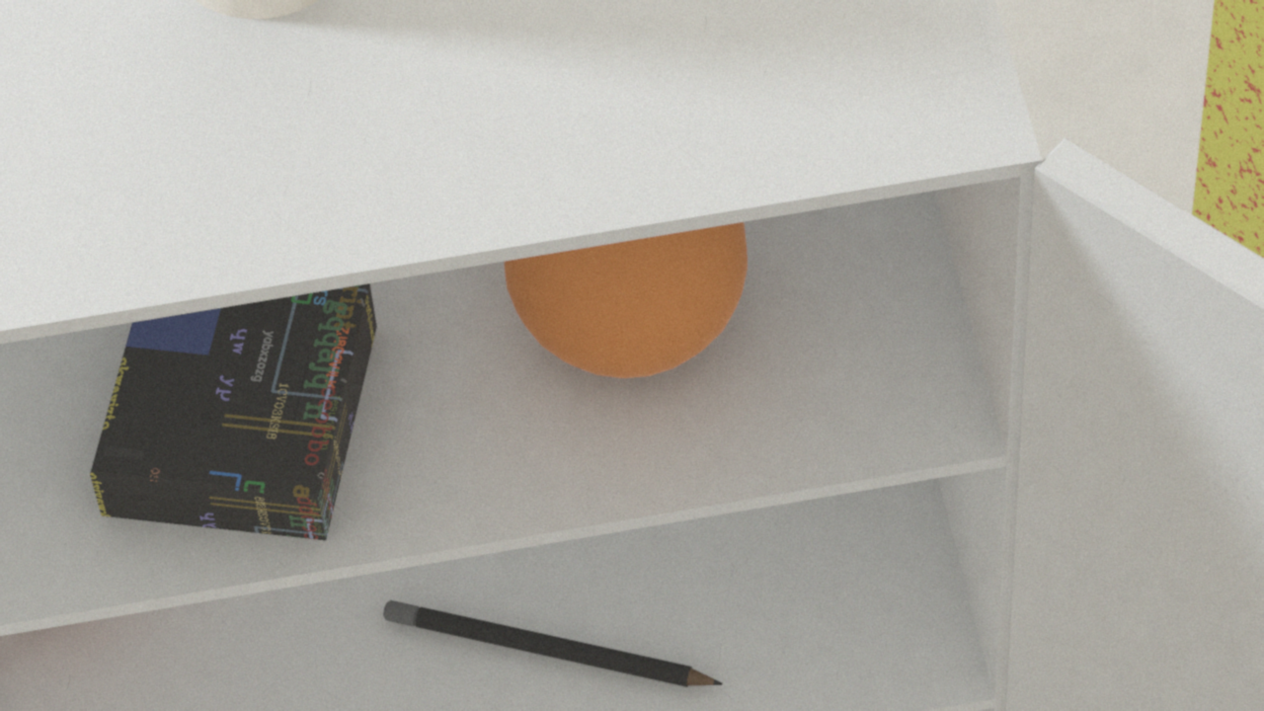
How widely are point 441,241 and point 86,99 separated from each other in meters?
0.117

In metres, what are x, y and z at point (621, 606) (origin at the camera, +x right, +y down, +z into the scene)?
(-0.004, 0.086, 1.429)

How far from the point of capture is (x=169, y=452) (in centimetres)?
126.8

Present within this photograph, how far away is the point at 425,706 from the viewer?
141.0 cm

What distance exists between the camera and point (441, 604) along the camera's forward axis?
143.3cm

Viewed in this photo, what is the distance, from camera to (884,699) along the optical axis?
1403mm

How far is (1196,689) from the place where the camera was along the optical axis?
4.279 ft

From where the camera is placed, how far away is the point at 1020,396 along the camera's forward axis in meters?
1.257

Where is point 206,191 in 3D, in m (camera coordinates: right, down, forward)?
(-0.119, -0.046, 1.172)

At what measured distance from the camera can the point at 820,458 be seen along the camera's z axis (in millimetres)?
1286

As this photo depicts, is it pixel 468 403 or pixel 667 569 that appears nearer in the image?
pixel 468 403

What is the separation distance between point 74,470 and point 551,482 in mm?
148

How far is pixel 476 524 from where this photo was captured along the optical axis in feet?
4.191

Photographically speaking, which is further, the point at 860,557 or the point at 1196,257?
the point at 860,557

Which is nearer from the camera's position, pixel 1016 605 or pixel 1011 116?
pixel 1011 116

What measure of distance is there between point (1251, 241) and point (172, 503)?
996 mm

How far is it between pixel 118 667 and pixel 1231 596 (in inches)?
15.61

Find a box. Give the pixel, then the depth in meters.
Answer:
[237,415], 1.275 meters
